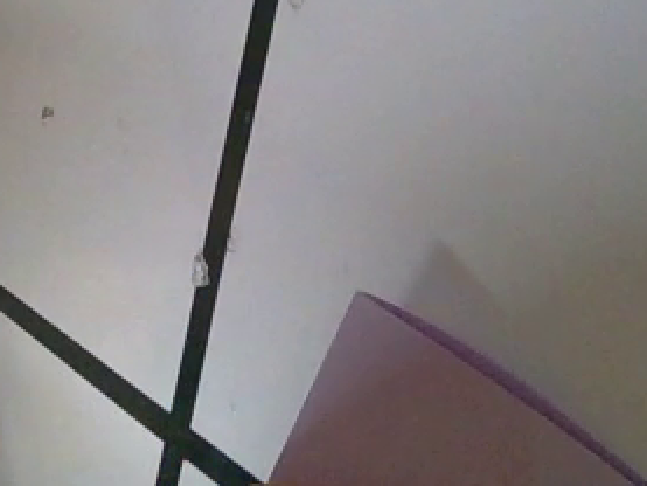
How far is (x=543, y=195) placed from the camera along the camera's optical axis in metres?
0.080

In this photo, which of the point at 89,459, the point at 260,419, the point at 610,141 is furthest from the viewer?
the point at 89,459

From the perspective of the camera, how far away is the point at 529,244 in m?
0.081

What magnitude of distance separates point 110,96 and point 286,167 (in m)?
0.035

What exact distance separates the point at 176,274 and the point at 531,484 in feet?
0.167

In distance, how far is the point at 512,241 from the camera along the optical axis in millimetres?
82

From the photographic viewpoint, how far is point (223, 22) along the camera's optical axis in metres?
0.107

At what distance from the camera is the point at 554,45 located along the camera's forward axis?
7.9 cm

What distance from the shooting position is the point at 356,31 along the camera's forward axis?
3.66 inches

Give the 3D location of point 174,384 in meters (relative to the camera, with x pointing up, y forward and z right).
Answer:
(-0.017, 0.114, -0.019)

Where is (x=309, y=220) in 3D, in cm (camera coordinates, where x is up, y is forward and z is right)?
(0.2, 9.8, -0.2)

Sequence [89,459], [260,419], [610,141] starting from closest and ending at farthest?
[610,141], [260,419], [89,459]

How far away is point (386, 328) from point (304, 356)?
0.012m

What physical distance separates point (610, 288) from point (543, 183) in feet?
0.034

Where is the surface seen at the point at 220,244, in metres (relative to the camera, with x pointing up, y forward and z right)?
(0.000, 0.107, -0.012)

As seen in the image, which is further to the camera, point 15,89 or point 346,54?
point 15,89

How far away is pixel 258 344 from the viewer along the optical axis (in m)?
0.104

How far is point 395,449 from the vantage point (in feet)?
0.291

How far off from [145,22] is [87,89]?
1.5cm

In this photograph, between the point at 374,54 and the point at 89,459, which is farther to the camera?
the point at 89,459

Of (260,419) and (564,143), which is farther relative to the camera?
(260,419)

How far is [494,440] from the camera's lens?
0.269 feet

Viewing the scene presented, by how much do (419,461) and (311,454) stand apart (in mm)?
14
